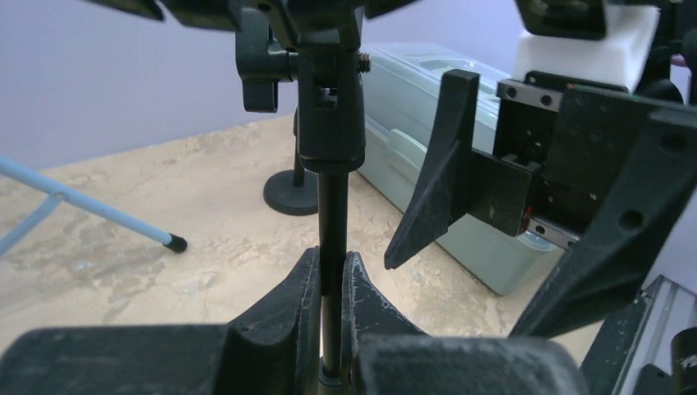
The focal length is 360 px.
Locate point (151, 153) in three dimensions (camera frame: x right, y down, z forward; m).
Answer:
(-0.356, -0.080, 0.623)

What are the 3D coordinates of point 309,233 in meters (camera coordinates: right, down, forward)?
(-0.063, 0.050, 0.518)

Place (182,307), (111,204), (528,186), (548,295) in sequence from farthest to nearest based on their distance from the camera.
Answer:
1. (111,204)
2. (182,307)
3. (528,186)
4. (548,295)

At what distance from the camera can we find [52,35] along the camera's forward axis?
0.48 meters

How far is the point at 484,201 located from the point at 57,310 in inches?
17.12

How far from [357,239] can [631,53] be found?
40.1cm

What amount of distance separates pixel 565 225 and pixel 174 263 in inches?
16.56

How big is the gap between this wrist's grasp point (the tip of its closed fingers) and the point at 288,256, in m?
0.34

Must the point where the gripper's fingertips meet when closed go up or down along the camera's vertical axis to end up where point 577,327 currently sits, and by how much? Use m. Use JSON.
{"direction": "down", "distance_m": 0.038}

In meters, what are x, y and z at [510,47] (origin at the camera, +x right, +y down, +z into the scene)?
(0.259, -0.249, 0.578)

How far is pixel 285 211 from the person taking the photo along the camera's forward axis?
0.54 meters

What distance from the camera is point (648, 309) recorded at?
494 millimetres

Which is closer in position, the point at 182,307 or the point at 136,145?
the point at 182,307

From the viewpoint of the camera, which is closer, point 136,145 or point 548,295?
point 548,295

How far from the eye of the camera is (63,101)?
0.53m

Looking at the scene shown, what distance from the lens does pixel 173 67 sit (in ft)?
1.99

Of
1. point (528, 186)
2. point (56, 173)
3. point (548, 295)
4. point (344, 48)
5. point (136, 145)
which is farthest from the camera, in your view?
point (136, 145)

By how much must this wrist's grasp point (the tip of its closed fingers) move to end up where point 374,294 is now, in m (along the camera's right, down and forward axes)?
(0.013, 0.001, -0.053)

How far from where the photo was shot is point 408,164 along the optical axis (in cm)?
50.6

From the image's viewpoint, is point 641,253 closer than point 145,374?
No

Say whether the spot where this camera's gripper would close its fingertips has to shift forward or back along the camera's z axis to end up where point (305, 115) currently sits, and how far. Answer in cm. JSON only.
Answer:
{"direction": "back", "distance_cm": 4.6}

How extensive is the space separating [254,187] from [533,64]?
47.7 centimetres

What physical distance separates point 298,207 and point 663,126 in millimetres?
452

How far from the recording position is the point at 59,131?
540 mm

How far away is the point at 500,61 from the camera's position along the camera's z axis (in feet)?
1.96

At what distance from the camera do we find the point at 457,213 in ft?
0.79

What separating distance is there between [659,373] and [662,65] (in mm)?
396
